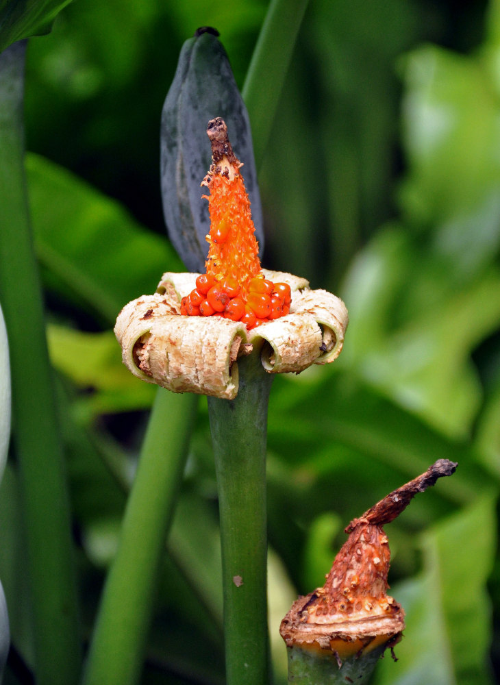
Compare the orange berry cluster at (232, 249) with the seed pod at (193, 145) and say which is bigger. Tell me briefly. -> bigger is the seed pod
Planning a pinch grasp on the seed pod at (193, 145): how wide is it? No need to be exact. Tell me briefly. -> I'd estimate 42 mm.
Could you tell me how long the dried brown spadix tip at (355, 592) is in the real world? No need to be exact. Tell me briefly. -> Looks like 105 mm.
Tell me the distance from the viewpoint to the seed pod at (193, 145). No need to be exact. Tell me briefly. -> 498 mm or so.
